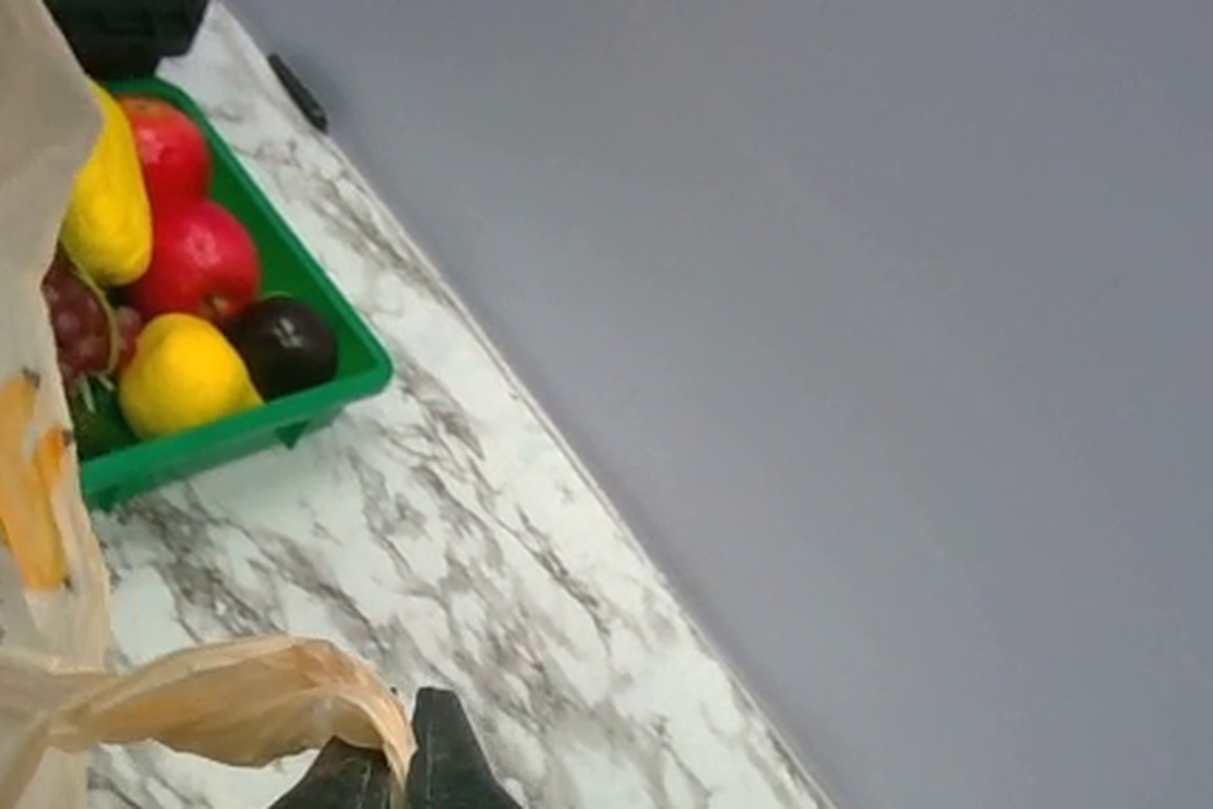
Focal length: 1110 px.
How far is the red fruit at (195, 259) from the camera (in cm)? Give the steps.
Physical span ≈ 5.9 cm
Opposite edges: (154, 255), (258, 267)
Span in pixels = √((258 - 154)² + (267 - 255)²) = 105 px
Distance from the camera = focal length × physical span / span in pixels = 1110 × 5.9 / 105 = 62.4 cm
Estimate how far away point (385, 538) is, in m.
0.663
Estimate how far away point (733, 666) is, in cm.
76.1
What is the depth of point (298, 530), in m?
0.632
